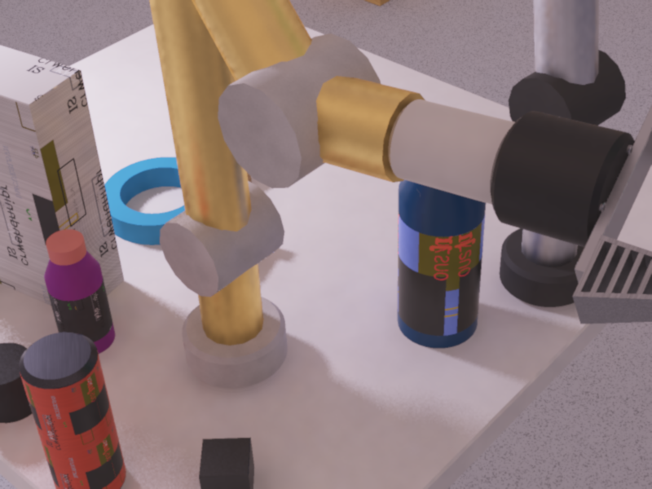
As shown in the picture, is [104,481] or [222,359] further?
[222,359]

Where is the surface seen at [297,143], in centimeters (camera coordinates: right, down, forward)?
(-1.5, -5.4, 58.2)

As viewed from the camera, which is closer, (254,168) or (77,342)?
(254,168)

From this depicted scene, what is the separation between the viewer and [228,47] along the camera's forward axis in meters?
0.620

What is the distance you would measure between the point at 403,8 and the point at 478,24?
203 millimetres

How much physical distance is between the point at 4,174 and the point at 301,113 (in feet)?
1.300

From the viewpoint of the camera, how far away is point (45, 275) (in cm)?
88.4

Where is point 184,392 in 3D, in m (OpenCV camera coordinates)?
(-0.116, 0.121, 0.885)

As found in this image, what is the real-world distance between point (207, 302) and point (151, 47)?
574mm

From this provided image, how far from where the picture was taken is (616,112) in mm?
861

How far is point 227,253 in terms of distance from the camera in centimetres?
80.0

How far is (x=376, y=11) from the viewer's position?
107.05 inches

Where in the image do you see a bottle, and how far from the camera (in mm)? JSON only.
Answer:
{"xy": [438, 265], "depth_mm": 855}

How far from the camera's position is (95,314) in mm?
898

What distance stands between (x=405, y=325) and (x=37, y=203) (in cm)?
32.2

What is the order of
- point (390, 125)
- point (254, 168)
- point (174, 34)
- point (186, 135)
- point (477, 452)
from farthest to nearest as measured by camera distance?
point (477, 452)
point (186, 135)
point (174, 34)
point (254, 168)
point (390, 125)

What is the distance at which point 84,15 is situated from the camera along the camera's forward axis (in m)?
2.764

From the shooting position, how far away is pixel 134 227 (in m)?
1.025
